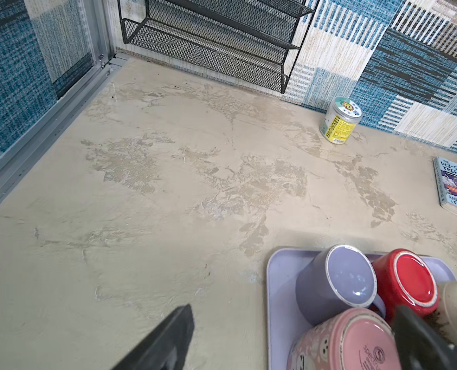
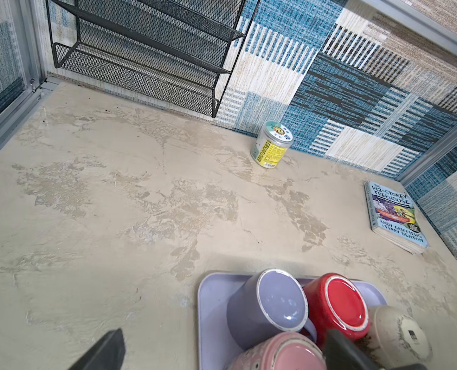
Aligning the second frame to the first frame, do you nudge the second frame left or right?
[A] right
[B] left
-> A
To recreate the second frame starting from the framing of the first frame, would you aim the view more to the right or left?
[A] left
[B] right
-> B
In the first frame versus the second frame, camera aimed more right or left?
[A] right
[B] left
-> B
